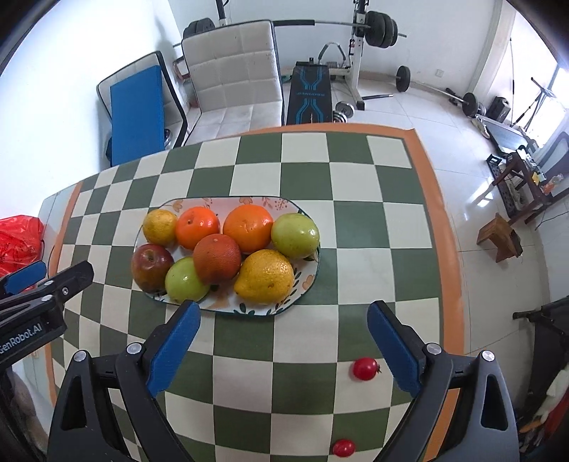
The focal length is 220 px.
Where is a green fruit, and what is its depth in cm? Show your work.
Position in the image: (295, 235)
Edges: (271, 235), (319, 235)
Apparent size = 319 - 271 = 48 px
Actual size ≈ 5.4 cm
Depth = focal length * actual size / apparent size = 220 * 5.4 / 48 = 24.8 cm
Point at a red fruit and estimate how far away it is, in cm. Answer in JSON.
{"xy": [366, 368], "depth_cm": 21.1}
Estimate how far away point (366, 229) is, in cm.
29.5
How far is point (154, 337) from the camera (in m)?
0.078
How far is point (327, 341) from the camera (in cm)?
24.7
